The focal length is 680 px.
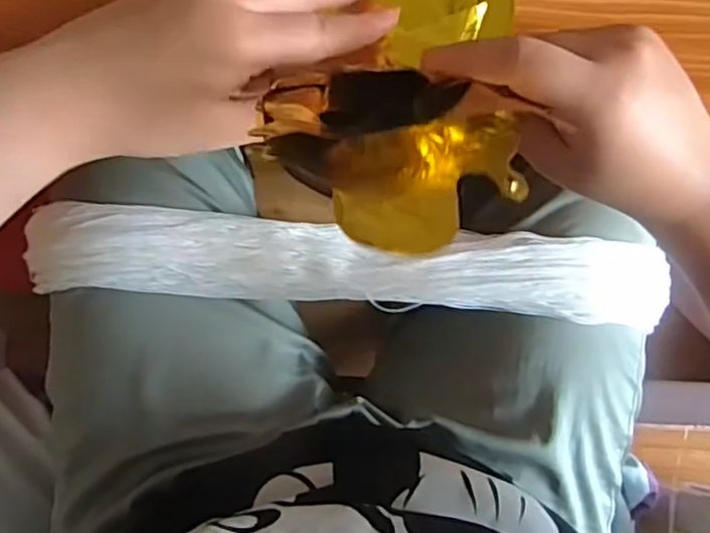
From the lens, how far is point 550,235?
54.2 cm

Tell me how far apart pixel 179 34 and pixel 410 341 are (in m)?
0.379

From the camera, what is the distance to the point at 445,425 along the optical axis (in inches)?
20.22

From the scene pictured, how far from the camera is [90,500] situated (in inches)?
19.18

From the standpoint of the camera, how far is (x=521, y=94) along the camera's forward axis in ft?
0.922

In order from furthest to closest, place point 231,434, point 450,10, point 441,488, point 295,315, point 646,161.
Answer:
point 295,315 > point 231,434 > point 441,488 > point 450,10 > point 646,161

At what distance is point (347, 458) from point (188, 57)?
289 mm

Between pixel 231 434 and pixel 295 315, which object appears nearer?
pixel 231 434

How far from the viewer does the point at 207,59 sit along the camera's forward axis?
0.292 metres

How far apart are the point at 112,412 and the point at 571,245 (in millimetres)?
360

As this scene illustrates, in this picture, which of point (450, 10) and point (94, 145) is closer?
point (94, 145)

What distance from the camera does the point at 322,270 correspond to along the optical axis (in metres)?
0.521

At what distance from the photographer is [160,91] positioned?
29.2 centimetres

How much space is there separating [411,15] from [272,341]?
0.944 ft

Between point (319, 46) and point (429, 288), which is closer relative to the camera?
point (319, 46)

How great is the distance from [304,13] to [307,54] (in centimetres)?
1.8

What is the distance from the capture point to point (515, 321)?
1.773 ft

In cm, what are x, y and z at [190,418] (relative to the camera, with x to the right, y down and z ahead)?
(-11.8, 10.9, 49.0)

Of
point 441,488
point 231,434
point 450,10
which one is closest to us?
point 450,10

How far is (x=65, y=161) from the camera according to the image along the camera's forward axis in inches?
11.88

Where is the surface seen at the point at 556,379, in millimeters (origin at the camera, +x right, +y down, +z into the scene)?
(153, 86, 520)

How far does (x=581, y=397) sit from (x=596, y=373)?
23 mm

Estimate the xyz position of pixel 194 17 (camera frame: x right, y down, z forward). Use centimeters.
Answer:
(-6.9, -10.7, 29.4)
